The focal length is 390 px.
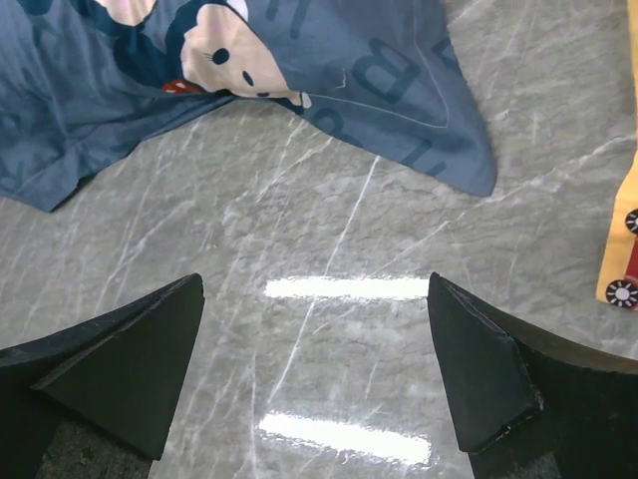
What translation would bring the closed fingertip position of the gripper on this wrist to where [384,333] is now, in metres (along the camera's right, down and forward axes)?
(0.052, 0.060, 0.172)

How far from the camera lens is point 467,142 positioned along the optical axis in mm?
306

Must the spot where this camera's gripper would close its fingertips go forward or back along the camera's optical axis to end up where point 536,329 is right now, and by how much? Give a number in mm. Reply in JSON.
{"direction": "back", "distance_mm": 55}

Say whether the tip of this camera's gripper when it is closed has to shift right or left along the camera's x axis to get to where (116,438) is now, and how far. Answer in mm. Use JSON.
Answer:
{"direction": "left", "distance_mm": 44}

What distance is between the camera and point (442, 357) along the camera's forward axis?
0.132 m

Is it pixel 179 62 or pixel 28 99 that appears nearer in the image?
pixel 179 62

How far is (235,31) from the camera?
332mm

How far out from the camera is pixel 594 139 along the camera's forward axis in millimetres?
289

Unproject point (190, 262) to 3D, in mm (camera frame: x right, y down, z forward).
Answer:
(-153, 28, 438)

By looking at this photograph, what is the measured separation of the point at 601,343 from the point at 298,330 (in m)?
0.231

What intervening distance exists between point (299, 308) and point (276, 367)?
5.7 cm

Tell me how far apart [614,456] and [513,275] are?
251 mm

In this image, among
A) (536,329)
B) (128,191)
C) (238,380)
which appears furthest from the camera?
(128,191)

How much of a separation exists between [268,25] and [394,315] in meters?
0.255

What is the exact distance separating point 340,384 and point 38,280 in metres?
0.498

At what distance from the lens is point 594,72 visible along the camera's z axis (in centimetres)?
30.1

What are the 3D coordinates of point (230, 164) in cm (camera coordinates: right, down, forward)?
(-11.1, -8.4, 45.0)

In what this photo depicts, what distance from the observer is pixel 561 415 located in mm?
64

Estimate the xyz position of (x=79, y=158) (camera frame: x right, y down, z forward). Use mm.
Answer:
(-355, -114, 555)

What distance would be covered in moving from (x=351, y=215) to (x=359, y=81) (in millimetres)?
116

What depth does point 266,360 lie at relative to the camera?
0.363 metres

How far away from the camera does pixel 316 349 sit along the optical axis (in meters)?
0.344

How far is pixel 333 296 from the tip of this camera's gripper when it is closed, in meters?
0.204

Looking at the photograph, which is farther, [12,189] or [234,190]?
[12,189]

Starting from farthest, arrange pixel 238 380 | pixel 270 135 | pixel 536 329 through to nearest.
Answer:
1. pixel 270 135
2. pixel 238 380
3. pixel 536 329

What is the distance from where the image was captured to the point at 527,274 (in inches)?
11.22

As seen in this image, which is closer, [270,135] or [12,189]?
[270,135]
